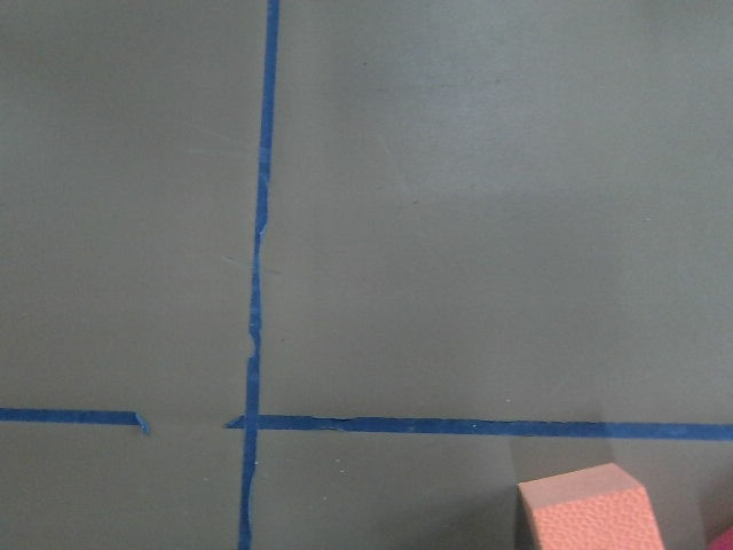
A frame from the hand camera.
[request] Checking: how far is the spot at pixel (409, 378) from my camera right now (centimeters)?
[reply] 36.3 cm.
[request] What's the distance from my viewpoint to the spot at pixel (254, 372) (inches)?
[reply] The camera is 15.0 in from the spot at pixel (254, 372).
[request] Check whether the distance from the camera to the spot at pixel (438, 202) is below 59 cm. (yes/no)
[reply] yes
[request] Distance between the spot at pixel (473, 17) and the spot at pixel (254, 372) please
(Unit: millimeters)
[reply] Estimated: 307 mm.
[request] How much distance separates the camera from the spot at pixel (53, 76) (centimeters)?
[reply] I'd say 44.8 cm.
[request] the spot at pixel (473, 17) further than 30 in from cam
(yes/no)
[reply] no
